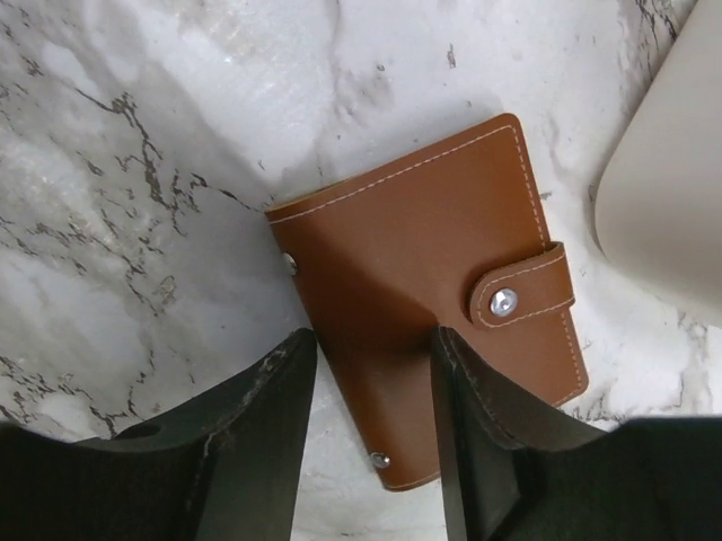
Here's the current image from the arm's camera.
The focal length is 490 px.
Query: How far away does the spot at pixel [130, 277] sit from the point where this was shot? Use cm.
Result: Somewhere near 13.6 centimetres.
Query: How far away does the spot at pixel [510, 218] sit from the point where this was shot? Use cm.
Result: Somewhere near 14.4 centimetres.
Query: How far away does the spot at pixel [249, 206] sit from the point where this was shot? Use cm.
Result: Somewhere near 13.9 centimetres.
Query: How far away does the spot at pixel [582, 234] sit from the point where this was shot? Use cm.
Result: Somewhere near 17.1 centimetres.
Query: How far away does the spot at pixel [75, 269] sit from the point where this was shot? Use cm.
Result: Somewhere near 13.2 centimetres.
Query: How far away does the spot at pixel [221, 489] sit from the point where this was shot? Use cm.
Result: Somewhere near 6.7 centimetres.
